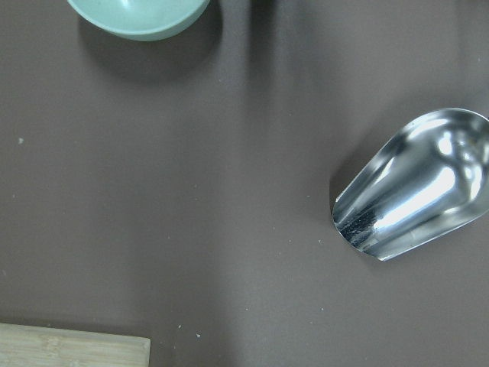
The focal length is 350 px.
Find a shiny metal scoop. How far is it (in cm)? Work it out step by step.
Location: (423, 186)
Edges: (394, 135), (441, 235)
Apparent size = √((441 - 394)² + (235 - 135)²) = 110 px
Physical size ≈ 9.8 cm
Depth = focal length × physical size / apparent size = 350 × 9.8 / 110 = 31.2 cm
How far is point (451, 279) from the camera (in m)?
0.329
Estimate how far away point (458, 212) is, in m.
0.305
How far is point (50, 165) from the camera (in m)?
0.330
